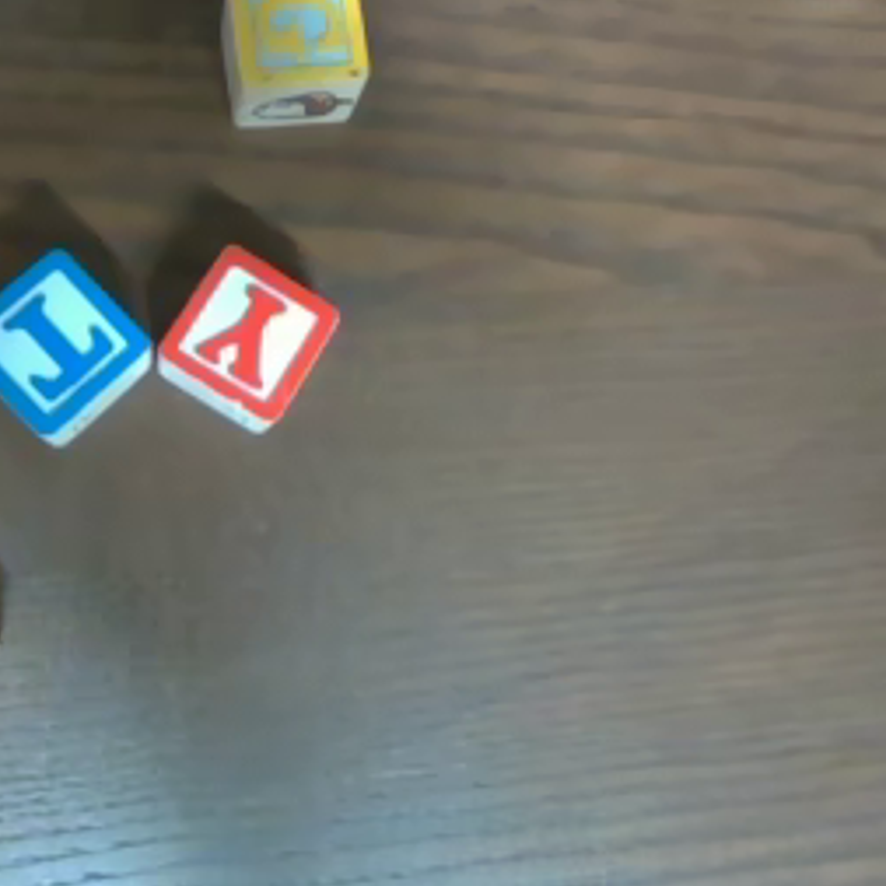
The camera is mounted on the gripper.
Operator: distance from camera to the blue block at (54, 341)?
Robot: Around 24.0 cm.
Operator: Give your best guess for how wide the blue block at (54, 341) is.
Robot: Around 3.0 cm.
